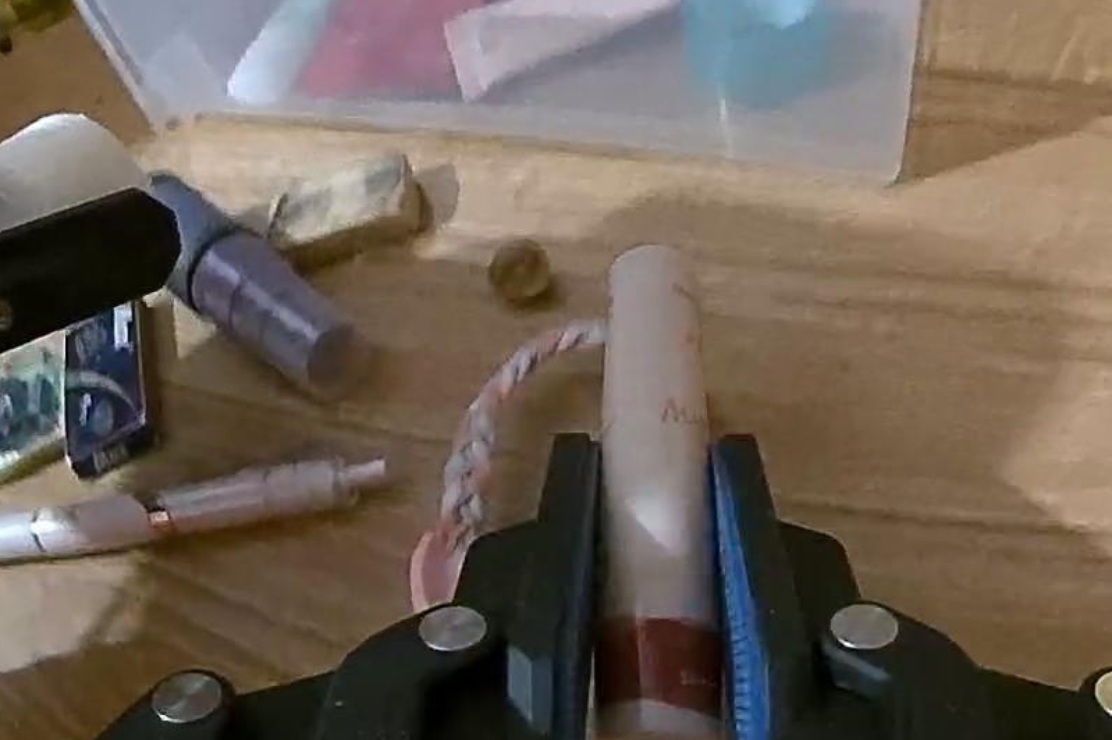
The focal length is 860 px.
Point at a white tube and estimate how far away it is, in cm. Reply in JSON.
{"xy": [654, 618], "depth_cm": 8.9}
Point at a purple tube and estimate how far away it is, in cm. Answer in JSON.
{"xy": [228, 273], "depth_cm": 18.2}
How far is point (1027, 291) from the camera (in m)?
0.17
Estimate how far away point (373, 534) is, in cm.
15.8
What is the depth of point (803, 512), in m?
0.15
